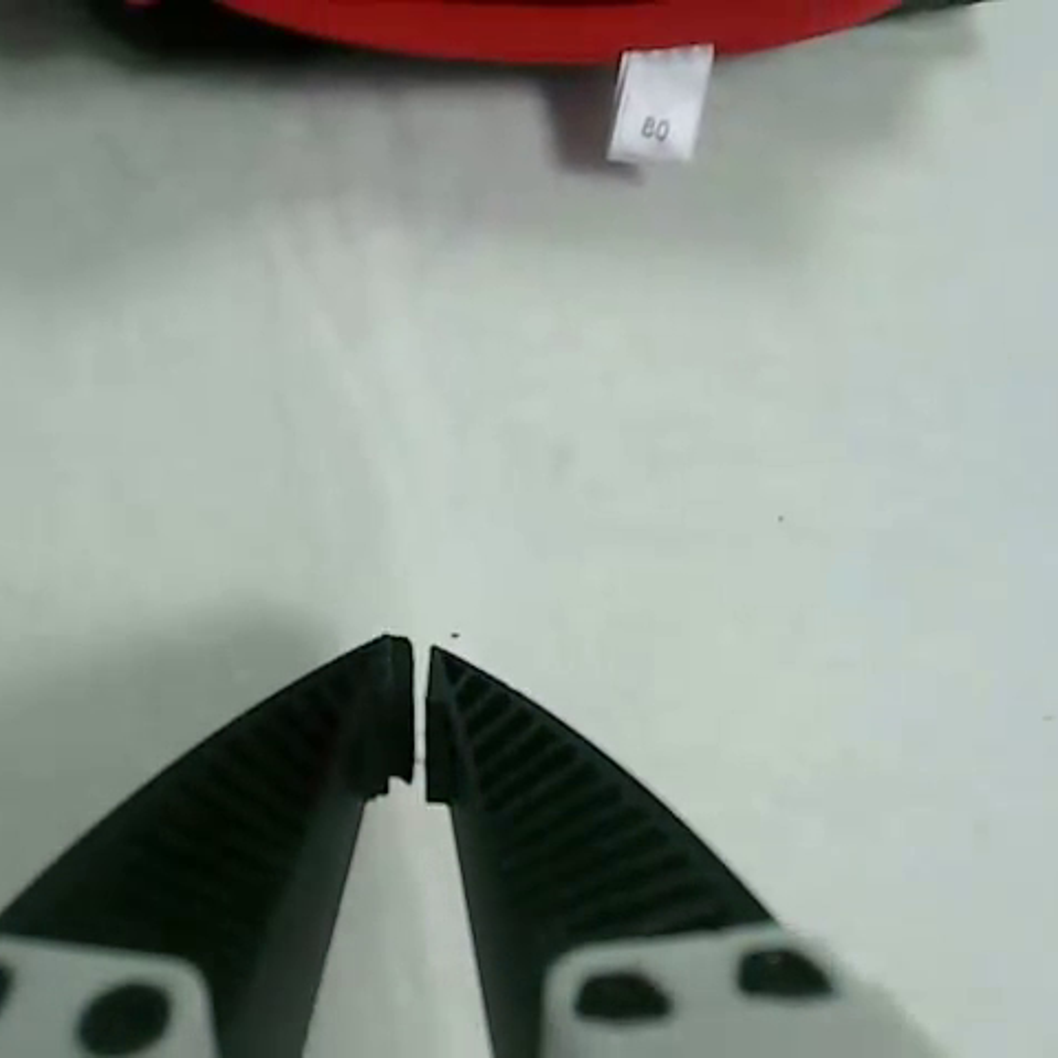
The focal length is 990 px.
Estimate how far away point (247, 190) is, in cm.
15.0
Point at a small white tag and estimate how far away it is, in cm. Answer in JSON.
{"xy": [655, 106], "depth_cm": 15.2}
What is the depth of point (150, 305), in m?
0.144
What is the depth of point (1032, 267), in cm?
17.5
